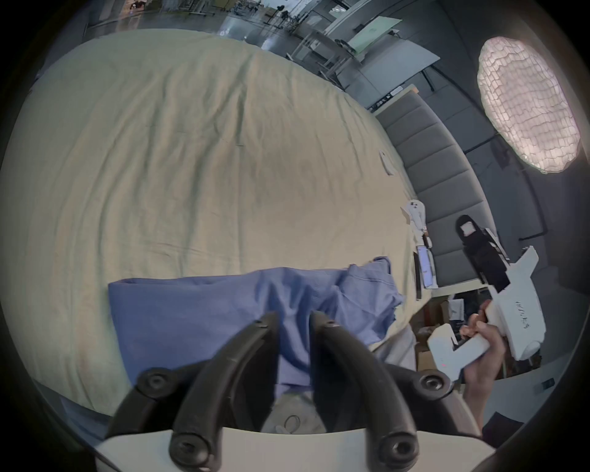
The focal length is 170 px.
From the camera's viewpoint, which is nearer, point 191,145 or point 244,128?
point 191,145

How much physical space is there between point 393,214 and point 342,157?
24.8cm

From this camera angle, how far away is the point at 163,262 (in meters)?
0.144

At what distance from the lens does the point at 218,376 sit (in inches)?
1.80

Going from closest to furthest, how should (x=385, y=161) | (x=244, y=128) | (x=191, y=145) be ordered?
1. (x=191, y=145)
2. (x=244, y=128)
3. (x=385, y=161)

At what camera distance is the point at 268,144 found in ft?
0.914

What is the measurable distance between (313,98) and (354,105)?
439 mm

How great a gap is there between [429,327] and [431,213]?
4.810 ft

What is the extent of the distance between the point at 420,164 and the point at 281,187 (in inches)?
34.07

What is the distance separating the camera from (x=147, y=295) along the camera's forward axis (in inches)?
4.83

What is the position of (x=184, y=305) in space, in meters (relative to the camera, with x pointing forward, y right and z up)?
(0.140, -0.108, -0.067)

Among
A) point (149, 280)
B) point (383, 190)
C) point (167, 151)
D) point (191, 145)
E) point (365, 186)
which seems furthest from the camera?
point (383, 190)

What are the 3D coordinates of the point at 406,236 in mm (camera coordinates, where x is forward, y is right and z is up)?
(511, 370, 1)

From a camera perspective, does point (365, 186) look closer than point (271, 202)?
No

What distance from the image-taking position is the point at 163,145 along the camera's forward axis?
0.170m

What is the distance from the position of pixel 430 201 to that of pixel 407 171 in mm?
214

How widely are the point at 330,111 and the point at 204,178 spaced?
52.7 cm

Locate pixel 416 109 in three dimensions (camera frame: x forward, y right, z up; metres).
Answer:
(0.677, 0.708, 0.744)

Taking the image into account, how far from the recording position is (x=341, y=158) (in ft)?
1.352

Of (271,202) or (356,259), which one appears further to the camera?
(356,259)

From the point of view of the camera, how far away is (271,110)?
0.319 metres

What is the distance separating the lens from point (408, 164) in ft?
2.538

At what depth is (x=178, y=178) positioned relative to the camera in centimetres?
17.5
